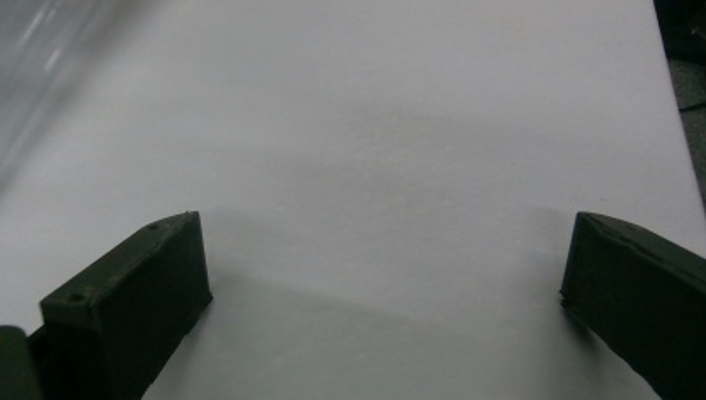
Question: checking depth order, point <244, 159> or point <91, 67> nearer the camera? Tell me briefly.
Answer: Point <244, 159> is nearer.

Question: Please report the distance between the lens and point <461, 210>. A rough figure will do. Tell me briefly.
Answer: Maybe 4 in.

Question: Find which of point <432, 349> and point <203, 174> lies farther from the camera. Tell me briefly.
Answer: Point <203, 174> is deeper.

Question: how far is it point <584, 89> to point <91, 67>
A rough figure will do. Tell me briefly.
Answer: It comes to 7 in.

Question: I'm trying to figure out how much farther back point <584, 89> is than point <608, 302>. Any idea? A rough figure will do. Tell me briefly.
Answer: Around 2 in, I think.

